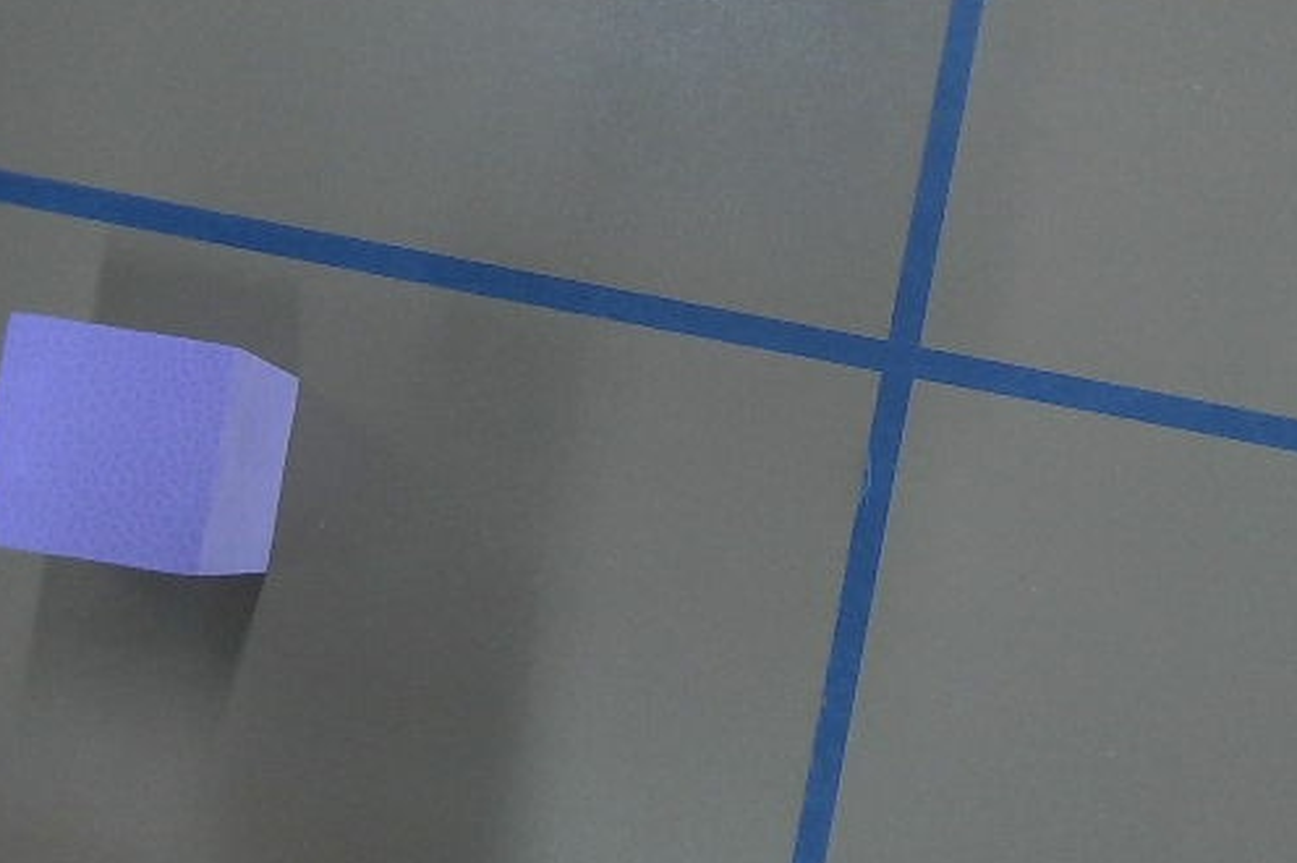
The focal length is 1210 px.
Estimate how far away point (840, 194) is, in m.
0.38
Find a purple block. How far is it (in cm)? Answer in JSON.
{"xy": [134, 451], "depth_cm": 31.4}
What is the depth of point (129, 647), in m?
0.37
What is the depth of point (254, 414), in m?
0.34
